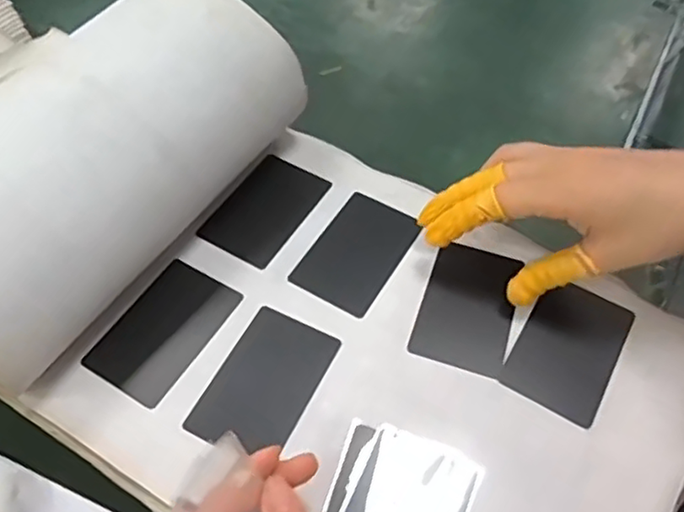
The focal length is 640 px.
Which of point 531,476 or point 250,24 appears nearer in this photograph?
point 531,476

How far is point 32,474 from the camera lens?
1.194 ft

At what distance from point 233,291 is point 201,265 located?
2.8cm

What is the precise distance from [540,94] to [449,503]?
1.218ft

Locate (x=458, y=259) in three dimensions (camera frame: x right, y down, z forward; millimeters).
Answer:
(74, 2, 404)

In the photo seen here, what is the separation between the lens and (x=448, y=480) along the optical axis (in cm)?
32.5

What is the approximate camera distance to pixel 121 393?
13.80 inches

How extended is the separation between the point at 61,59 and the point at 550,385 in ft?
1.12

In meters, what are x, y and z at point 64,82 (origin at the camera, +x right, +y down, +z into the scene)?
(-0.157, -0.098, 0.362)

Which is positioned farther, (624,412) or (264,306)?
(264,306)

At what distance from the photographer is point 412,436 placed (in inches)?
13.23

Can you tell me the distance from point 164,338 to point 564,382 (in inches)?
9.00

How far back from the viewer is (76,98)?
353 mm

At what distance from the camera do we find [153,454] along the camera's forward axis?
0.33m

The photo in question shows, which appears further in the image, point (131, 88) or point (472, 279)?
point (472, 279)

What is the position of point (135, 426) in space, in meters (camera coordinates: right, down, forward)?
(-0.110, 0.091, 0.340)

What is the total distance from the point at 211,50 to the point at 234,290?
0.15m

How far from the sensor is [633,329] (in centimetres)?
37.6

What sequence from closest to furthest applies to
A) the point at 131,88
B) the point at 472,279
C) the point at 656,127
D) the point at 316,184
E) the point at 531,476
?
the point at 531,476
the point at 131,88
the point at 472,279
the point at 316,184
the point at 656,127

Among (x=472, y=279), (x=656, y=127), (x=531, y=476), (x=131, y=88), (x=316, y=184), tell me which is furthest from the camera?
(x=656, y=127)

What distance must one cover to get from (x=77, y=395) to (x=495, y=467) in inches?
8.89

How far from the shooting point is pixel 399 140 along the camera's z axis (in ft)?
1.77

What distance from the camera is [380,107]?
1.812ft
